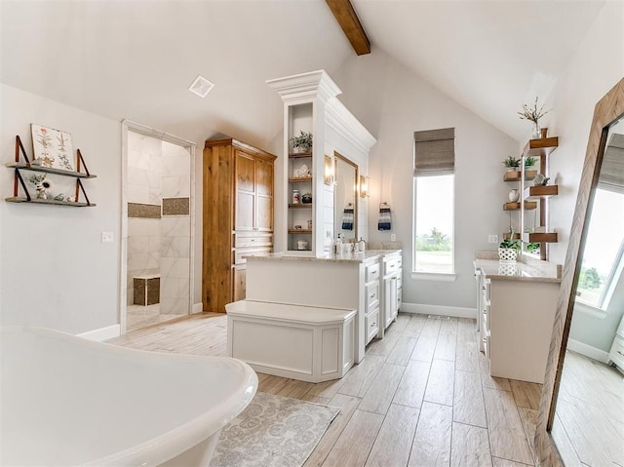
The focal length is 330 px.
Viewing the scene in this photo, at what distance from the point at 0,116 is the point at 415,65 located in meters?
4.57

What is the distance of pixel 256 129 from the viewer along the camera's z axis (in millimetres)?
5273

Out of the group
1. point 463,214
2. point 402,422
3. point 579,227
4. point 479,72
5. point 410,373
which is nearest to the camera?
point 579,227

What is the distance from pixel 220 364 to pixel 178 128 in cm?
384

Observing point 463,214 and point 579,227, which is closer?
point 579,227

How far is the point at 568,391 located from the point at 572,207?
1.34 m

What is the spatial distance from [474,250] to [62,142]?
496 centimetres

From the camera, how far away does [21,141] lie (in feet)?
9.36

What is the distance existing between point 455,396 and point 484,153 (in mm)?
3396

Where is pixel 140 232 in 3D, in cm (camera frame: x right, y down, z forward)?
(-300, -2, 574)

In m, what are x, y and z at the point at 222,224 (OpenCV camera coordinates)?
(-1.28, -0.13, 4.70)

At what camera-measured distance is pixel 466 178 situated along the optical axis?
4.59m

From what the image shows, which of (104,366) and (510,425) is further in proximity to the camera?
(510,425)

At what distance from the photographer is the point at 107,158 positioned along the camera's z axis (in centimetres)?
358

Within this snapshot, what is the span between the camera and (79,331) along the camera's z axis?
10.9ft

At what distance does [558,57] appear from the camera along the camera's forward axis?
7.84ft

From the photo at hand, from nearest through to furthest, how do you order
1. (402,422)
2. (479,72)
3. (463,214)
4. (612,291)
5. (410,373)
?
(612,291) < (402,422) < (410,373) < (479,72) < (463,214)

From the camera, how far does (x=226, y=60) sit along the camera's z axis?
3947 millimetres

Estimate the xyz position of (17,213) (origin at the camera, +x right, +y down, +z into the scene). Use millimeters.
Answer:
(-2539, -176, 2820)

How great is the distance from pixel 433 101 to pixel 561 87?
2271 mm

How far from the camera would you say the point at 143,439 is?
1.34 meters

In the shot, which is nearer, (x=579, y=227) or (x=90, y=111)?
(x=579, y=227)

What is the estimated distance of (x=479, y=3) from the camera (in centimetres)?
235
